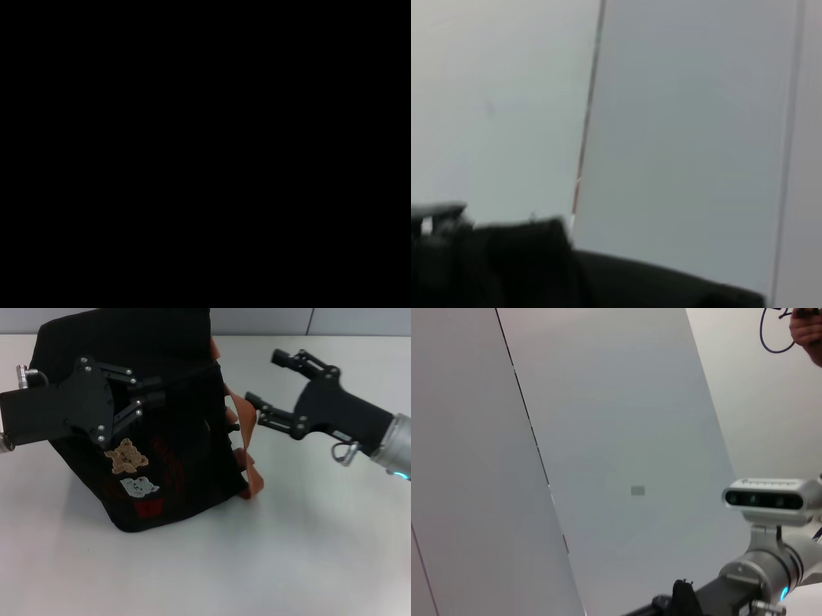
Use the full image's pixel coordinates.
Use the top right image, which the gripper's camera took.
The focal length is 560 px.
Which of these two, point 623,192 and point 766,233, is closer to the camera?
point 766,233

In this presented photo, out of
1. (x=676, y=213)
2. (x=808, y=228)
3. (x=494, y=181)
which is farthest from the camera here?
(x=494, y=181)

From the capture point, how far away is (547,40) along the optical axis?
34.94 inches

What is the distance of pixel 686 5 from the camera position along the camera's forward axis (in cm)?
75.7

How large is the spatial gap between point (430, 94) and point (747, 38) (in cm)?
42.8

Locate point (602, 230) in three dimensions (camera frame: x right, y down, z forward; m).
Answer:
(-0.020, 0.114, 0.837)

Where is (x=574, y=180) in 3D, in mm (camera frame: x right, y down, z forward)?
(-67, 43, 909)

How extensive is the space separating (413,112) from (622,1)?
0.356 meters

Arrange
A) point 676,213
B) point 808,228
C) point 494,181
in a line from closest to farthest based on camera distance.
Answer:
point 808,228 → point 676,213 → point 494,181

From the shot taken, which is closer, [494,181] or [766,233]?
[766,233]

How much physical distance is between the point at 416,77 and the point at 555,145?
0.230 meters

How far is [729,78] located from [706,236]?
18.7 cm

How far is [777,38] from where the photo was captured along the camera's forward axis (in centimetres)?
62.6

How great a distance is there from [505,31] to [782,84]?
43.0cm

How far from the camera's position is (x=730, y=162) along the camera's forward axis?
0.653 m

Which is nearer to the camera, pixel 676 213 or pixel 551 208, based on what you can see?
pixel 676 213

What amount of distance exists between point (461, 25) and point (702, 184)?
1.355 feet

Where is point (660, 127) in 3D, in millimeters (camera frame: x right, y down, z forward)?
(58, -36, 765)

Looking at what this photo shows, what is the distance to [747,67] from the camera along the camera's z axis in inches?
25.75

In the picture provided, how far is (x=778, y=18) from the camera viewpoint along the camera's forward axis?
0.630 meters

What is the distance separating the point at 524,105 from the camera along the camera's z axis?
0.863m

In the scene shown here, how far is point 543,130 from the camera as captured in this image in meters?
0.878

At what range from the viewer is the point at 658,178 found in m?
0.750
